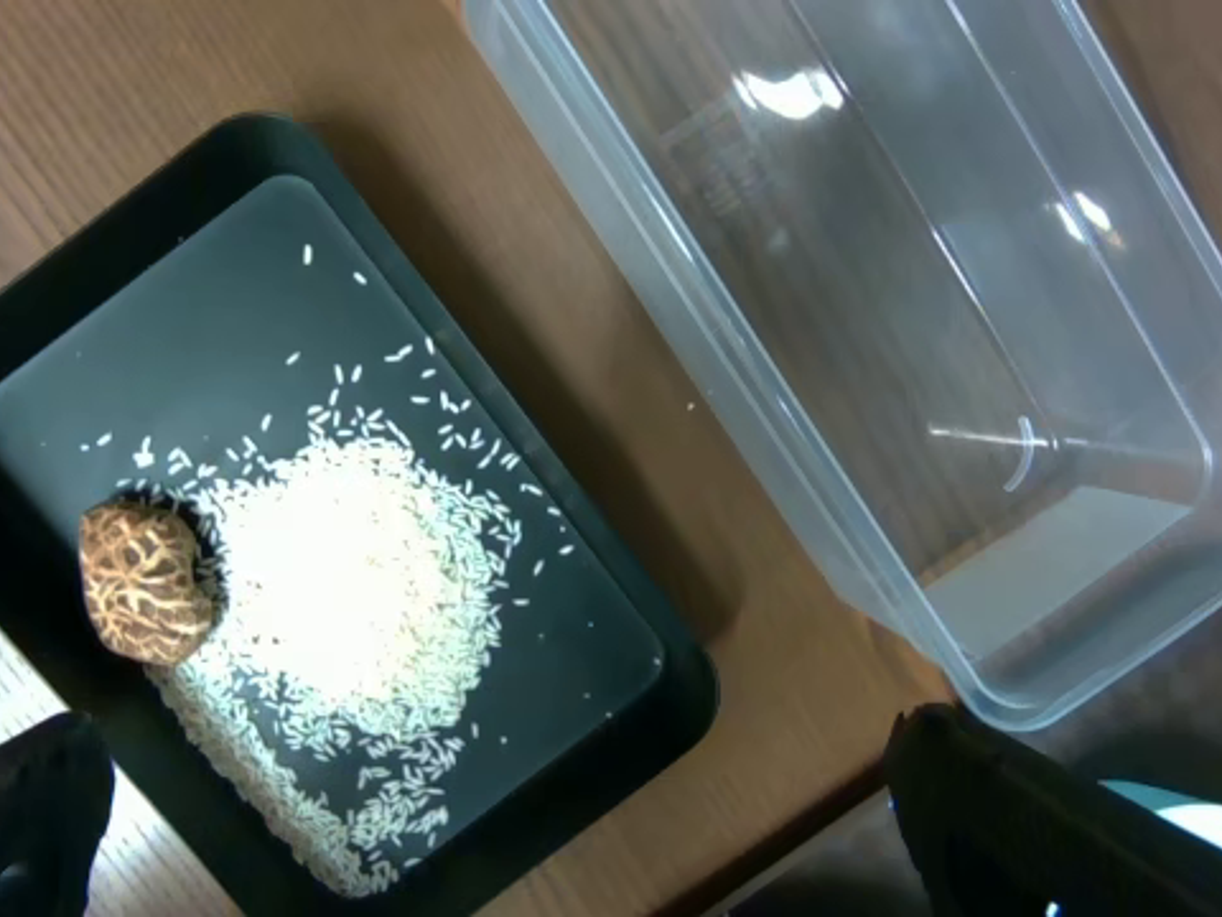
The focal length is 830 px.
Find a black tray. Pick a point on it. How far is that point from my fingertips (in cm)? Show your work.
Where the fingertips would meet: at (494, 753), depth ≈ 9.5 cm
Black tray: at (47, 373), depth ≈ 31.2 cm
Forward = object depth − fingertip depth = 31.2 − 9.5 = 21.7 cm
Right of the fingertips ≈ -17.2 cm
Down from the fingertips ≈ -6.7 cm
Distance = √(forward² + right² + down²) = √(21.7² + (-17.2)² + (-6.7)²) = 28.5 cm
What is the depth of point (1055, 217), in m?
0.275
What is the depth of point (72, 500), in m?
0.316
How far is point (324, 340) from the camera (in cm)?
31.6
